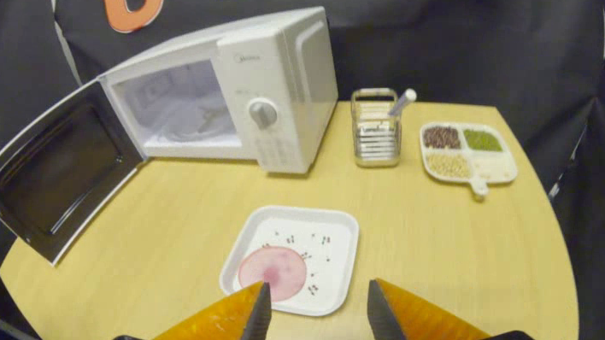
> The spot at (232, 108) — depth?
36 cm
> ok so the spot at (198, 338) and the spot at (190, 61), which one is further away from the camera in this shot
the spot at (190, 61)
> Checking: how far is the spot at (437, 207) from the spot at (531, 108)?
59 cm
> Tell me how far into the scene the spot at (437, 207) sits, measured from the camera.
33 cm
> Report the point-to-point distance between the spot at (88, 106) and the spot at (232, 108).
33 cm
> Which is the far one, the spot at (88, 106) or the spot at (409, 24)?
the spot at (409, 24)
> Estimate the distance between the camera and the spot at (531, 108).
57 cm
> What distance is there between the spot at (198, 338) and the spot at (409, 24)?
73 cm
